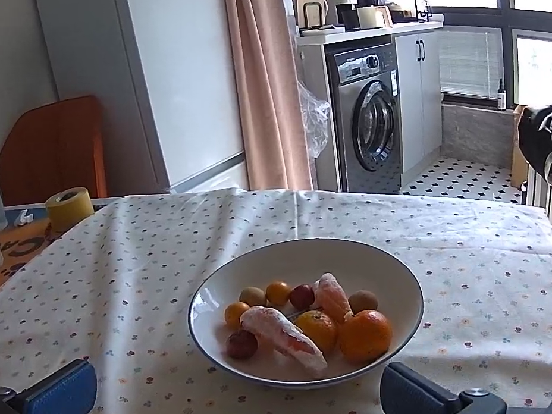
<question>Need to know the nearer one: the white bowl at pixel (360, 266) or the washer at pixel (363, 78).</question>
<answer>white bowl</answer>
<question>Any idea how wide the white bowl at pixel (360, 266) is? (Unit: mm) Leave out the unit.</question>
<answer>205</answer>
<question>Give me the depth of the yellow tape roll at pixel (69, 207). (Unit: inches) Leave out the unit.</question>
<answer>28.2</answer>
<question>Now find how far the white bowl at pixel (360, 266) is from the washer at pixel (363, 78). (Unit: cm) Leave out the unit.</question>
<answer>167.9</answer>
